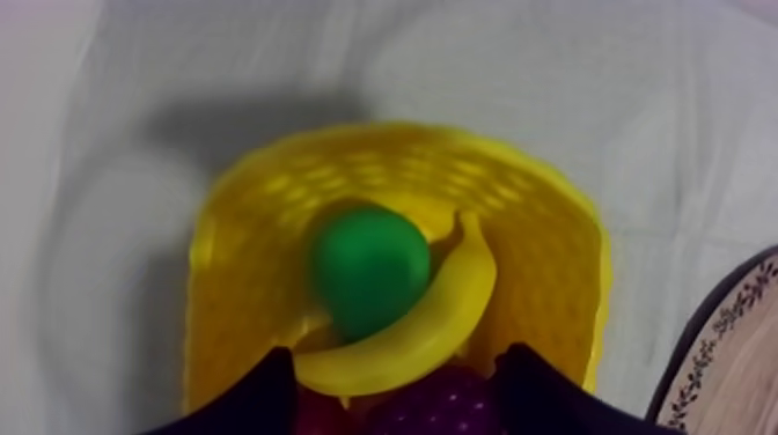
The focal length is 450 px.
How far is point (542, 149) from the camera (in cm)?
29.6
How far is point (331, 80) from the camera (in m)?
0.31
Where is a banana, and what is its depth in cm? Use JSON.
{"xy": [366, 367], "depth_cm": 23.4}
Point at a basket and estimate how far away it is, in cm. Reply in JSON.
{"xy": [435, 163], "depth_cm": 22.0}
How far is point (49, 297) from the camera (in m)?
0.32
